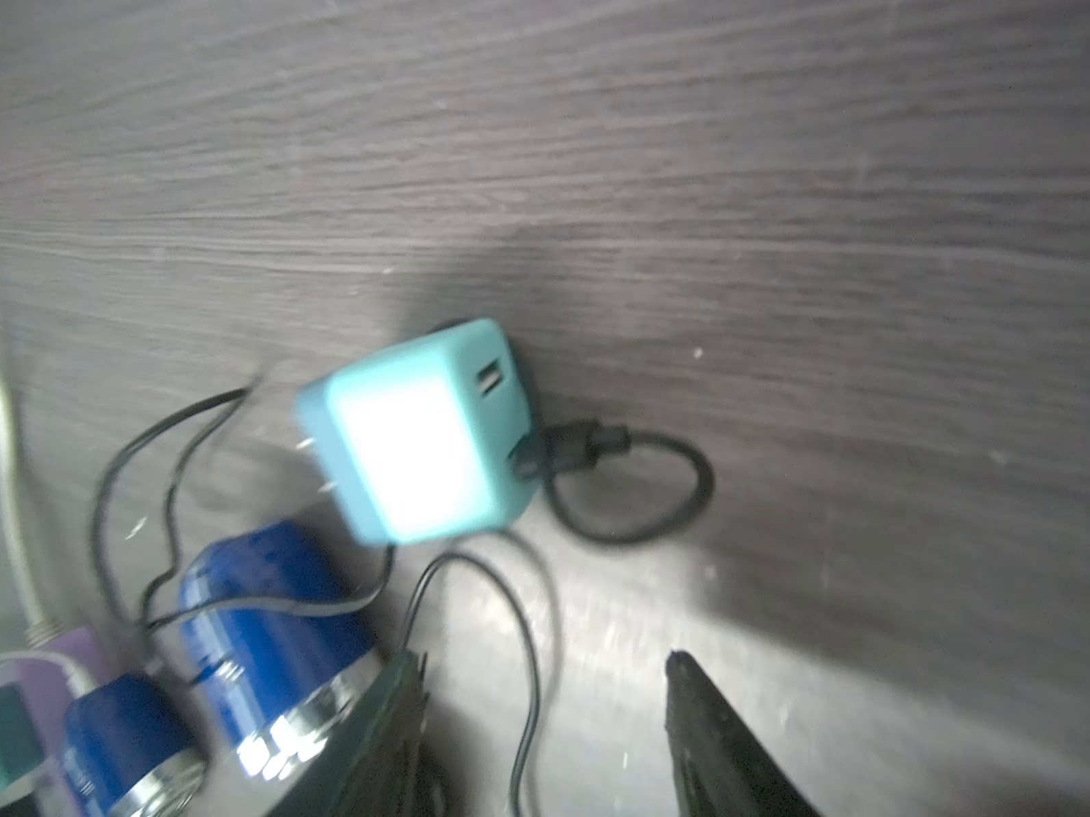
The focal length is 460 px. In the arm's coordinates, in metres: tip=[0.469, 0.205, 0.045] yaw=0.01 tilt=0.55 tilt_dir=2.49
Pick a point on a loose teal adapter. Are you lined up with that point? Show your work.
Loose teal adapter: pixel (420, 437)
Going straight down, the gripper lands at: (605, 606)
Offset right in the image ≈ -0.029 m
Offset up in the image ≈ 0.044 m
Image right, in the arm's axes = (cos(yaw), sin(yaw)) = (cos(0.01), sin(0.01)) = (1.000, 0.010)
Image up, in the arm's axes = (-sin(yaw), cos(yaw)) = (-0.010, 1.000)
Move = offset right × image right + offset up × image up = -0.029 × (1.000, 0.010) + 0.044 × (-0.010, 1.000) = (-0.029, 0.044) m
Target = tip + move = (0.469, 0.205) + (-0.029, 0.044) = (0.440, 0.249) m
Distance to move = √((-0.029)² + 0.044²) = 0.053 m
Lined up (within 0.02 m)? 0.053 ≥ 0.02, so no
